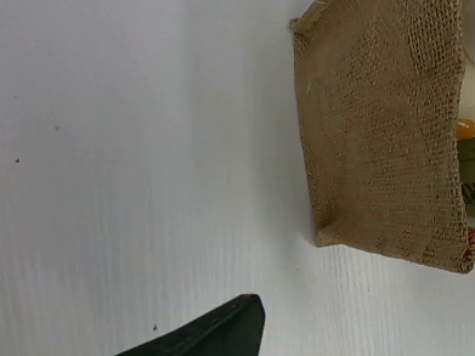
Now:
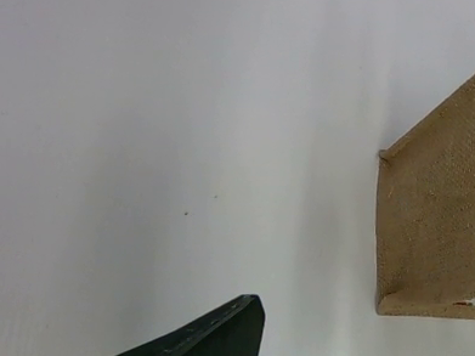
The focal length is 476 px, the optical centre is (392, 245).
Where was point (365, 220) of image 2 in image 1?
[284, 124]
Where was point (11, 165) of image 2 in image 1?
out of view
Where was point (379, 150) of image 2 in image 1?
[290, 19]
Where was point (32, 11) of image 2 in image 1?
out of view
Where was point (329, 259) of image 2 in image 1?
[244, 185]
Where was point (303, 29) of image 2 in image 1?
out of view
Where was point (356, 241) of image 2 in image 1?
[276, 154]
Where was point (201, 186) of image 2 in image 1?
[35, 113]
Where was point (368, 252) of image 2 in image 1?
[295, 166]
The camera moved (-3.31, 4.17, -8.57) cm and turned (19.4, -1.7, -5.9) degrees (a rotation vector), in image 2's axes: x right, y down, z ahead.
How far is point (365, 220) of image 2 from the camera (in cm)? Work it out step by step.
In image 1: (284, 124)
Lens distortion: small
With the camera's turn undone = (284, 124) rotated by (-19.4, 1.7, 5.9) degrees = (306, 278)
Parallax in x = 306 - 365 = -59 px
Pixels from centre = 306 - 392 = -86 px
Depth = (focal length × move right - pixels from centre × move ahead) / parallax = (476 × (-3.31) - (-86) × (-8.57)) / (-59) = (-1575.56 - 737.02) / (-59) = -2312.58 / (-59) = 39.2 cm
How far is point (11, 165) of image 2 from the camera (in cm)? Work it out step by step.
In image 1: out of view, so can't triangulate
Estimated depth ≈ 29.7 cm
